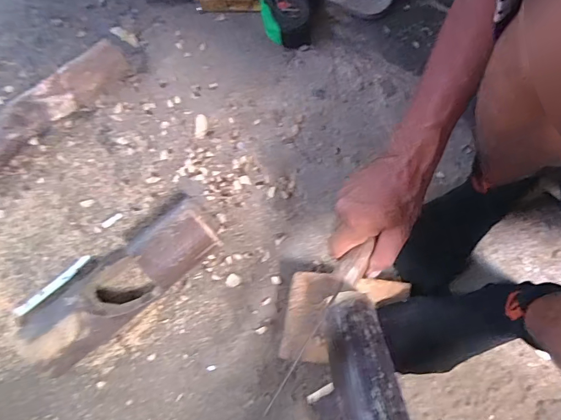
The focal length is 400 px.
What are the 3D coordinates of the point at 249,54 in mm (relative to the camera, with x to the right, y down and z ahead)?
(-47, -246, 656)

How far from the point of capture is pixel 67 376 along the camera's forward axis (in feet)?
1.800

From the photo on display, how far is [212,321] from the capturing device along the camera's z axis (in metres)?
0.557

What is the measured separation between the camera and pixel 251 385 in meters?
0.531

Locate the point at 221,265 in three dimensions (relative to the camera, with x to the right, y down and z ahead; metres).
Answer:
(-0.082, 0.080, 0.575)

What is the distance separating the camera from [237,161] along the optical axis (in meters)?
0.617

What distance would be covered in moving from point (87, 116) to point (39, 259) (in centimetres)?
22.4

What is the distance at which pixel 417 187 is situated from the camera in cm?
38.4

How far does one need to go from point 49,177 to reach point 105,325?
0.814ft

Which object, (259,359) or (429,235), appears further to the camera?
(429,235)

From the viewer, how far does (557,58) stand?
185mm

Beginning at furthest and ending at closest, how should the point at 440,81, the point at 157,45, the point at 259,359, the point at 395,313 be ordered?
1. the point at 157,45
2. the point at 259,359
3. the point at 395,313
4. the point at 440,81

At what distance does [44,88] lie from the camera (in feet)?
1.981

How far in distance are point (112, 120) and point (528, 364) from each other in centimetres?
70.2

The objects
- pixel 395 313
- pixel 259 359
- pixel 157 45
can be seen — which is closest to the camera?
pixel 395 313

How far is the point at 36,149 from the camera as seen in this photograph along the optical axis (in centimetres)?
64.0

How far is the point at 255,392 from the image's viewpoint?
20.78 inches

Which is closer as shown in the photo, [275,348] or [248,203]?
[275,348]

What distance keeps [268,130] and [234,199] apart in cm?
12.3

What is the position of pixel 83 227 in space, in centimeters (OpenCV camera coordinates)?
(-28.3, 2.7, 60.7)

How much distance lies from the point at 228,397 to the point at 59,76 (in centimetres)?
50.8

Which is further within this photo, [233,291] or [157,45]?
[157,45]

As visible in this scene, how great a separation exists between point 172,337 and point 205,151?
27.3 cm
